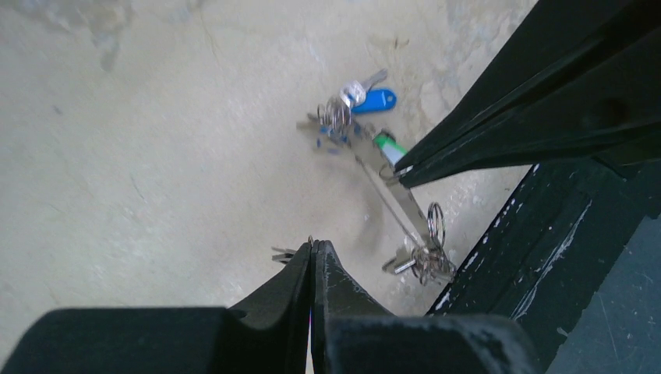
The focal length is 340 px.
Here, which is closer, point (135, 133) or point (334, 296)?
point (334, 296)

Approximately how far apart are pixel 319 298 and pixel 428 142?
74 millimetres

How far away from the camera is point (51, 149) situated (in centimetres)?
28.9

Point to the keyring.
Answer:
[437, 226]

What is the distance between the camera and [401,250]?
30.4cm

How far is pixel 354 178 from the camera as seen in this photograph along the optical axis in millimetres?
309

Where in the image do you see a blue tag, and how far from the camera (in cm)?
(374, 100), 31.7 cm

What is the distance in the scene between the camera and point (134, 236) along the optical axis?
0.286 meters

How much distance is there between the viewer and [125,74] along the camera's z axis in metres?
0.303

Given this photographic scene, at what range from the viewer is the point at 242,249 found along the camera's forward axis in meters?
0.292

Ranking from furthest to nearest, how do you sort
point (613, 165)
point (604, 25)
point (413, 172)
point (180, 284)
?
point (613, 165) → point (180, 284) → point (413, 172) → point (604, 25)

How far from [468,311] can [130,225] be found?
1.005 feet

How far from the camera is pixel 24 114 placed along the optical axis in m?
0.291

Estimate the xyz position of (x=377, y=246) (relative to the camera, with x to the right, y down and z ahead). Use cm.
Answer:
(3.8, 5.1, 30.3)

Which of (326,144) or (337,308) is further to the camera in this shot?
(326,144)

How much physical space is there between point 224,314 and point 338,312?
0.151 ft

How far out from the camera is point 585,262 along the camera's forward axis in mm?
310

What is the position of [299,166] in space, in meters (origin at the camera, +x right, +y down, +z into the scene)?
(-0.033, -0.021, 0.306)

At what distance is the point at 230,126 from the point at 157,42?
10.7 centimetres
